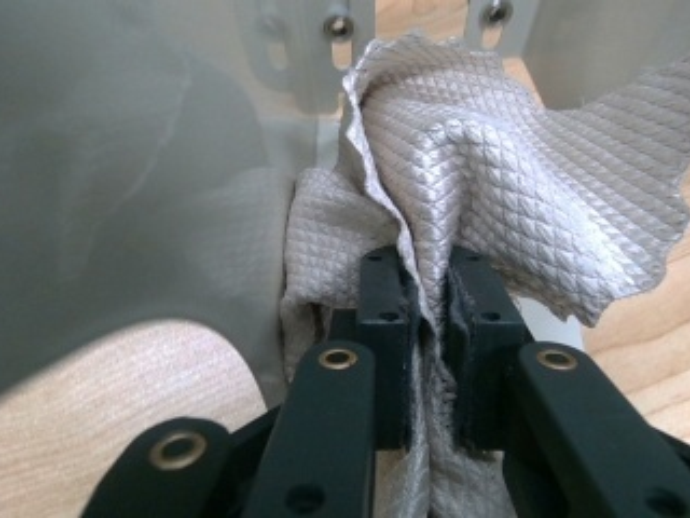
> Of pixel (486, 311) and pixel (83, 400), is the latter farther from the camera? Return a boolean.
True
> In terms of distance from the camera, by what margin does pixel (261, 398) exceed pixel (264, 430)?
Approx. 6.6 centimetres
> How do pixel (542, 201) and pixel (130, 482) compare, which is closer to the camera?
Pixel (130, 482)
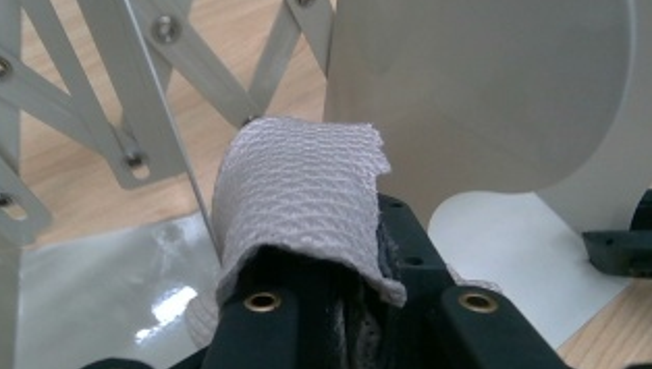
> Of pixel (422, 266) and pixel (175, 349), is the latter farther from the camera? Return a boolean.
True
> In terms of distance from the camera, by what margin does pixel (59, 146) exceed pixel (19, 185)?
Approx. 6.2 centimetres
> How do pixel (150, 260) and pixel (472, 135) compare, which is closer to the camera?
Pixel (472, 135)
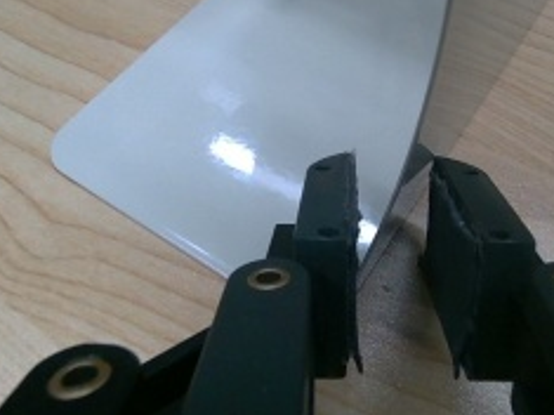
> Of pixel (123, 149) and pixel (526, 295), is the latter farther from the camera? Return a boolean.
False
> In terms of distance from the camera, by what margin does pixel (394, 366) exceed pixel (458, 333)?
Approx. 2.3 centimetres
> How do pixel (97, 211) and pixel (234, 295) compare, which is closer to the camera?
Pixel (234, 295)
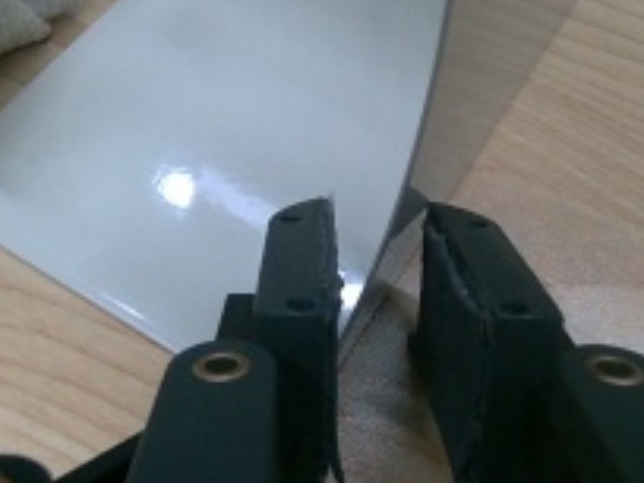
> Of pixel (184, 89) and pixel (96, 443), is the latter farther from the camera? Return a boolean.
False
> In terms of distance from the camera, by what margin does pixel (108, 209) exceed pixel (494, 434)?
Approx. 5.6 centimetres
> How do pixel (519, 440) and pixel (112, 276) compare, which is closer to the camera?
Pixel (519, 440)
